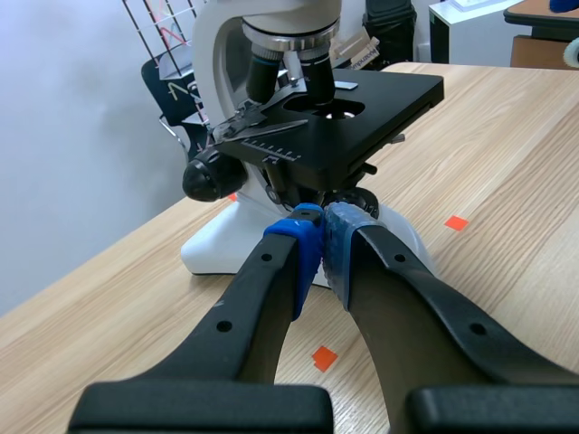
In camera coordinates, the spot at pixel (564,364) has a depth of 0.267 meters.
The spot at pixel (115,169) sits 1.324 meters from the camera.
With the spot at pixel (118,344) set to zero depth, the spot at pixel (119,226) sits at 0.997 meters.
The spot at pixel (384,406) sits 0.276 meters from the camera.
